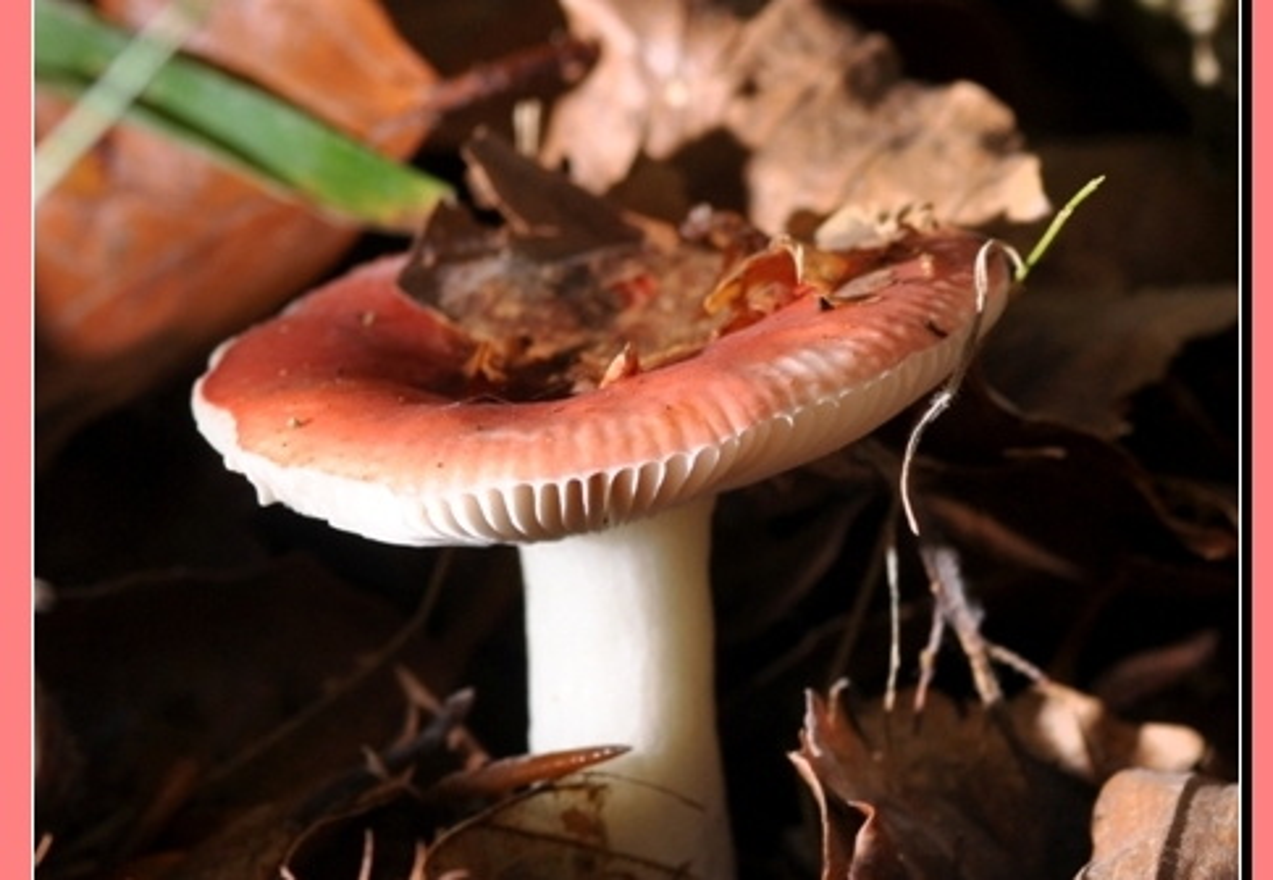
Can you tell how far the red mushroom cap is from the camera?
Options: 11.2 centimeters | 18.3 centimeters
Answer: 18.3 centimeters
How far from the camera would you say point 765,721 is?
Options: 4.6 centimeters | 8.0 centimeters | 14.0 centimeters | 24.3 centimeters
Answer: 24.3 centimeters
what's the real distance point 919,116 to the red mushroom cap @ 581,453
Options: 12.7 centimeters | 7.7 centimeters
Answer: 7.7 centimeters
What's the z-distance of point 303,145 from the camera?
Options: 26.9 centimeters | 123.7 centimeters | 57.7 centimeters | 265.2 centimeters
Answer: 26.9 centimeters
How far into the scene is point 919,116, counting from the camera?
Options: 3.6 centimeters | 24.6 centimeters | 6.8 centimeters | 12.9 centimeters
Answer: 24.6 centimeters
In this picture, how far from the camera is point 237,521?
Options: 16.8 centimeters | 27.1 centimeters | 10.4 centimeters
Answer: 27.1 centimeters
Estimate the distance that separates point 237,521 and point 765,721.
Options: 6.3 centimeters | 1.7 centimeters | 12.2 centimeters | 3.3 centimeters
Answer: 6.3 centimeters
